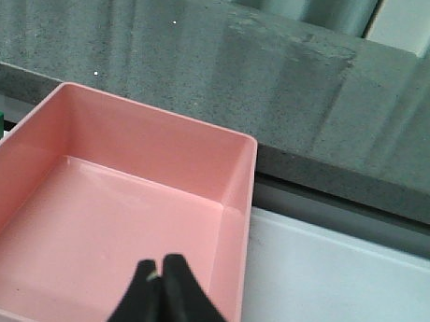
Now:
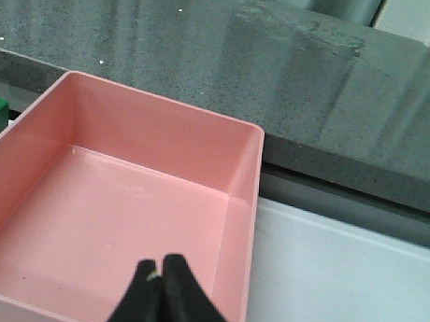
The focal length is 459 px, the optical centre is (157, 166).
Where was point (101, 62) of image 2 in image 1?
[96, 73]
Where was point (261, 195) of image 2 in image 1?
[255, 205]
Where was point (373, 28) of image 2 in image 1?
[365, 39]
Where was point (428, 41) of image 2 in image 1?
[420, 51]
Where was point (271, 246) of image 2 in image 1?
[265, 256]
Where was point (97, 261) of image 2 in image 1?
[92, 272]
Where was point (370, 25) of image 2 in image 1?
[362, 36]
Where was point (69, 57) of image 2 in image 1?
[64, 68]
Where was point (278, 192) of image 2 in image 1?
[271, 202]
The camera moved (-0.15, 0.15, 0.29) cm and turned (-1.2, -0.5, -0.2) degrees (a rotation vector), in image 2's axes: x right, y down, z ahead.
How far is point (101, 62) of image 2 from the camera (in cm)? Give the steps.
Match in image 1: (96, 73)
Lens distortion: small
With the camera's turn undone = (96, 73) rotated by (1.2, 0.5, 0.2) degrees = (100, 63)
Disparity in x = 100 - 101 = -1 px, too small to triangulate
Depth by eye ≈ 59.4 cm
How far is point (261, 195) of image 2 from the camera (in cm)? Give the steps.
Match in image 1: (255, 205)
Lens distortion: small
With the camera's turn undone = (255, 205) rotated by (1.2, 0.5, 0.2) degrees = (259, 196)
Disparity in x = 259 - 261 = -2 px, too small to triangulate
Depth by eye ≈ 59.7 cm
